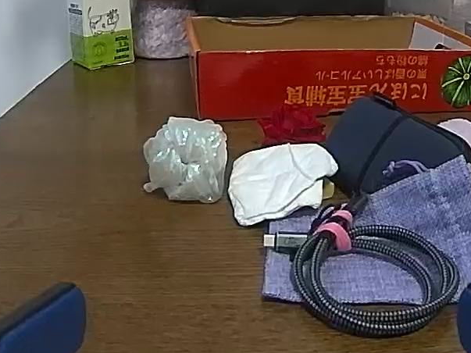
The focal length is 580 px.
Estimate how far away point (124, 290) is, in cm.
31.3
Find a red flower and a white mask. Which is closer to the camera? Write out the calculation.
Red flower: at (292, 124), depth ≈ 49.4 cm
White mask: at (280, 183), depth ≈ 40.1 cm
Comparison: 40.1 < 49.4
Closer to the camera: white mask
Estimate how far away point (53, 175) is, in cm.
45.6
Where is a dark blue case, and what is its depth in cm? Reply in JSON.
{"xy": [390, 147], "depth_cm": 39.5}
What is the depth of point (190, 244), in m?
0.362
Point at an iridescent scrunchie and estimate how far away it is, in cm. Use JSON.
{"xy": [187, 159], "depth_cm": 39.9}
